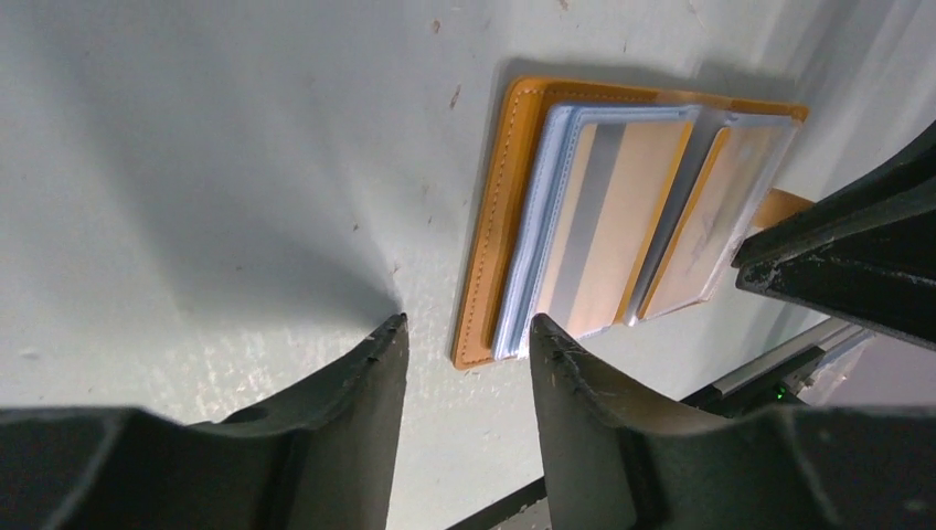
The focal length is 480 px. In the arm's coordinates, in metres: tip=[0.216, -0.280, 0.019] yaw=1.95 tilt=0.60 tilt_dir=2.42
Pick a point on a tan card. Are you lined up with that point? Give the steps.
Tan card: at (708, 221)
Where the gripper would land if lowered straight down: (445, 303)
Gap right in the image ≈ 0.122 m
Gap up in the image ≈ 0.000 m
Image right, in the arm's axes = (cos(yaw), sin(yaw)) = (cos(1.95), sin(1.95)) = (-0.370, 0.929)
Image up, in the arm's axes = (-sin(yaw), cos(yaw)) = (-0.929, -0.370)
Move = gap right × image right + gap up × image up = 0.122 × (-0.370, 0.929) + 0.000 × (-0.929, -0.370) = (-0.045, 0.113) m
Target = tip + move = (0.216, -0.280) + (-0.045, 0.113) = (0.171, -0.167) m
Distance to move = √((-0.045)² + 0.113²) = 0.122 m
Lined up (within 0.02 m)? 0.122 ≥ 0.02, so no
